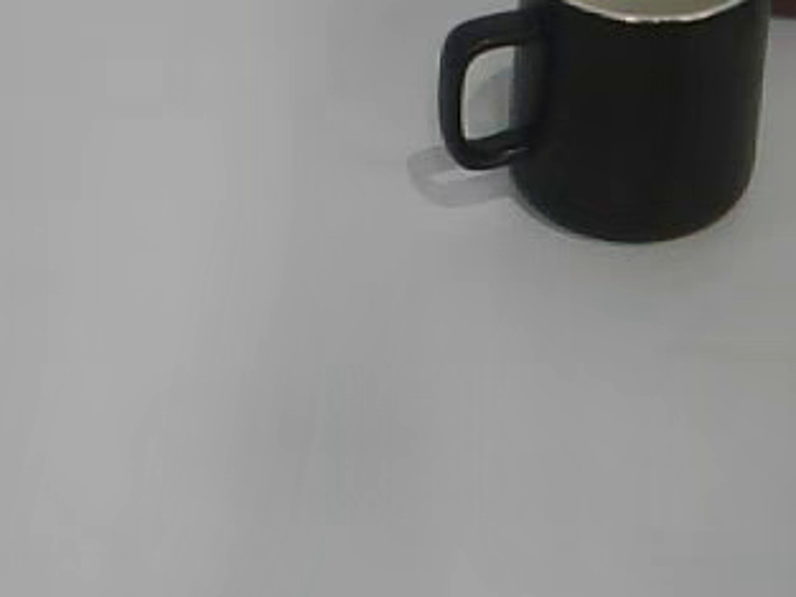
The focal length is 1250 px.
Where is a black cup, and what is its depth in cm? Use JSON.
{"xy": [629, 67], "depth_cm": 40.8}
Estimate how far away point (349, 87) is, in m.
0.511
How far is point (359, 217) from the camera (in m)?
0.453
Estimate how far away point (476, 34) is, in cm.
40.7
